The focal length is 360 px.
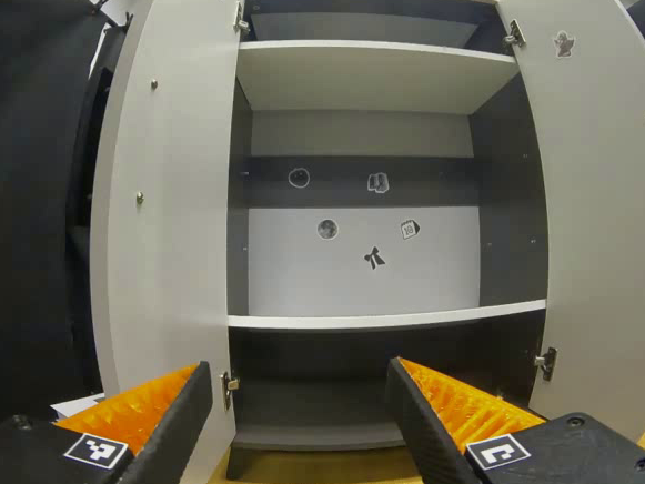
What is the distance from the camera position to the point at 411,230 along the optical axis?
0.70 meters

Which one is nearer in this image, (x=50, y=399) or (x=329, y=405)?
(x=329, y=405)

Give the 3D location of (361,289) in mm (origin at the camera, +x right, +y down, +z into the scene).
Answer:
(78, 108, 700)

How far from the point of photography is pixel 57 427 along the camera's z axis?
0.224ft

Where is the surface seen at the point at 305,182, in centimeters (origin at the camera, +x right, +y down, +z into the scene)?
(-3.3, -13.3, 69.3)

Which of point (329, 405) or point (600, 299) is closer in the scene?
point (600, 299)

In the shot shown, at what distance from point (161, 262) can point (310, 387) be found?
1.458 ft

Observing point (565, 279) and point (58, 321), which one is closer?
point (565, 279)

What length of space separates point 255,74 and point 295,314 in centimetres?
51.7

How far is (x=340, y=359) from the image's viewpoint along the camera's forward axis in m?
0.64

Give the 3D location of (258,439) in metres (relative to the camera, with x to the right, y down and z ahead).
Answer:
(-0.081, 0.300, 0.399)

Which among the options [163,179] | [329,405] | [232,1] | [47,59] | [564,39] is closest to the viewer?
[163,179]

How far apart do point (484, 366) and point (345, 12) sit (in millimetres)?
816

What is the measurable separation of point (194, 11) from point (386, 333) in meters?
0.65

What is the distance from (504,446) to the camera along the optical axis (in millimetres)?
70

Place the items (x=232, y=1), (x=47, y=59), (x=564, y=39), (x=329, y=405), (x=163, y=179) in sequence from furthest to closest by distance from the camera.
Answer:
(x=47, y=59)
(x=329, y=405)
(x=232, y=1)
(x=564, y=39)
(x=163, y=179)

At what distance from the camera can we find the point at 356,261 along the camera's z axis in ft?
2.29

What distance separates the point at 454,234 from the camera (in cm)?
70.5

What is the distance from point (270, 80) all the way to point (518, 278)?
1.892 ft

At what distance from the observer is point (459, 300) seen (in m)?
0.71

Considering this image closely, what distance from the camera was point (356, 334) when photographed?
0.65m

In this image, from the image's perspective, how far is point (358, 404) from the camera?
0.51 metres

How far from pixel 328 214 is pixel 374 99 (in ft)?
0.91
